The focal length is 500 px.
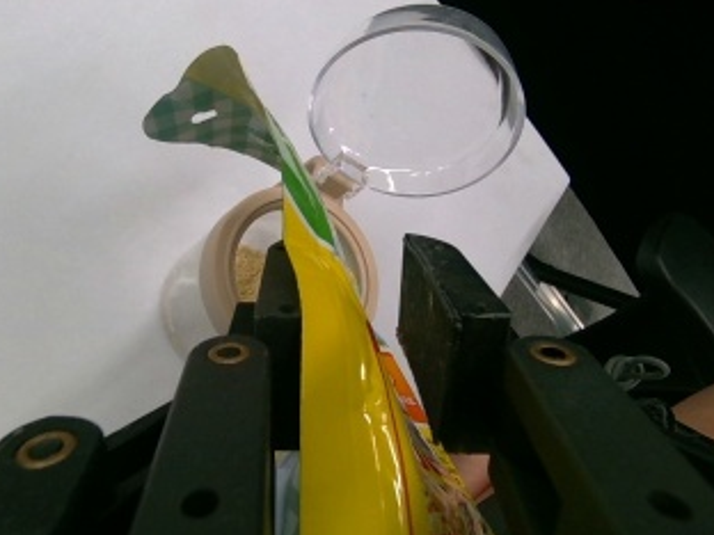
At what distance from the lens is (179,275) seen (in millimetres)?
270

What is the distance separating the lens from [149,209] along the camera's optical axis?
0.889ft

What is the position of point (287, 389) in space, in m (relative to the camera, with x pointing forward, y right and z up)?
(0.083, -0.012, -0.021)

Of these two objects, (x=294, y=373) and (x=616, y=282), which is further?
(x=616, y=282)

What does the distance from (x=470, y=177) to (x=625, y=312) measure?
31.6cm

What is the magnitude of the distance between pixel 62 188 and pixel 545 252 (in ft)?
5.043

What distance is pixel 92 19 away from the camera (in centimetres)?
27.5

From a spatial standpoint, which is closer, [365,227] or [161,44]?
[161,44]

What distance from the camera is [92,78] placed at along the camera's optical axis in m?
0.268

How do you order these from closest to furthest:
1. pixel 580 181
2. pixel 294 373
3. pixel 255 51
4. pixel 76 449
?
pixel 76 449, pixel 294 373, pixel 255 51, pixel 580 181

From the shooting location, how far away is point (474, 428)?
87 millimetres

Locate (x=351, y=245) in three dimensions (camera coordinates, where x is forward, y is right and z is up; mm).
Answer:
(229, -3, 10)

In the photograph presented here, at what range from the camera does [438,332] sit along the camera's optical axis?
0.283ft

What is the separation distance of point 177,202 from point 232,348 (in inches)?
8.98

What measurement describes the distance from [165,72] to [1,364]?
190mm

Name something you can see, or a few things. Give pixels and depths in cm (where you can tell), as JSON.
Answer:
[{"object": "jar", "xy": [250, 264]}, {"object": "bag", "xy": [339, 382], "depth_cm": 8.1}]

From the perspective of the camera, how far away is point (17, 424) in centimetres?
21.4

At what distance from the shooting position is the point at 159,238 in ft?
0.886
